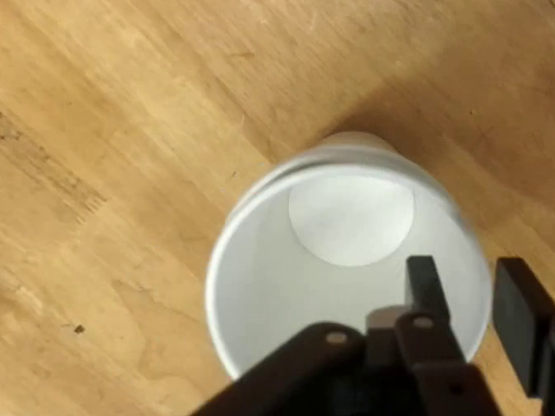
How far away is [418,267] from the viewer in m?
0.155

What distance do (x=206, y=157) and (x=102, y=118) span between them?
56 mm

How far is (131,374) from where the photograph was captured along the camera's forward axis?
37.1 cm

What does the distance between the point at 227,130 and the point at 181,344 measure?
13.1cm

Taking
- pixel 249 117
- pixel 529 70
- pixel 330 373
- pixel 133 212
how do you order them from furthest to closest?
pixel 133 212, pixel 249 117, pixel 529 70, pixel 330 373

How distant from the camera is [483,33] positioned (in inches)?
11.05

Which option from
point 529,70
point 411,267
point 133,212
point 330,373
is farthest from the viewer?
point 133,212

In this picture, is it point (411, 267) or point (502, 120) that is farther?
point (502, 120)

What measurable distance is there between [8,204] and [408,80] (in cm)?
22.3

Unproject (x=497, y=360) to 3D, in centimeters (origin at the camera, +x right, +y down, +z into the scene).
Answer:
(12.7, 8.9, 33.4)

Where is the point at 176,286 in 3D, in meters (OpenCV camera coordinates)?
(-0.055, 0.044, 0.348)

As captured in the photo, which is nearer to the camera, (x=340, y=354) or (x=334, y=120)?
(x=340, y=354)

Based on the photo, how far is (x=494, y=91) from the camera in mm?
288

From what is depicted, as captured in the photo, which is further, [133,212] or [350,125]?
[133,212]

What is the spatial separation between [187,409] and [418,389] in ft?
0.993

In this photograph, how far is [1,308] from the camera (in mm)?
369

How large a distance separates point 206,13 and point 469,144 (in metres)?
0.145

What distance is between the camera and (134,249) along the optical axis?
1.131ft

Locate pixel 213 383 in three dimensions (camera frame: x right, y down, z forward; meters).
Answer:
(-0.037, 0.105, 0.365)

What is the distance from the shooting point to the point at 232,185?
32.4cm

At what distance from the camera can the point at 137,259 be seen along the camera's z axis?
0.346 metres

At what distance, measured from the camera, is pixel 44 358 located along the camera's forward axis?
376 millimetres

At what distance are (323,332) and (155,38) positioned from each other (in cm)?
22.5
